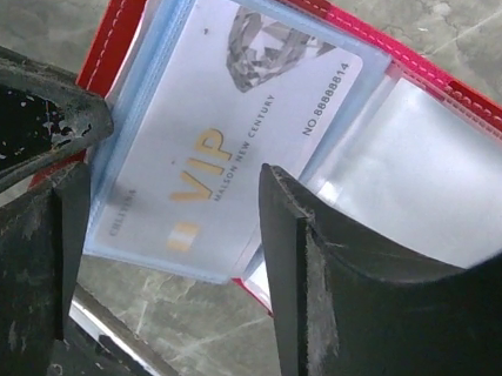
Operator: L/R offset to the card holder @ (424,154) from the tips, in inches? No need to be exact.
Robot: 3 in right
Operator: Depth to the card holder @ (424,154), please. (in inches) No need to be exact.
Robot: 6 in
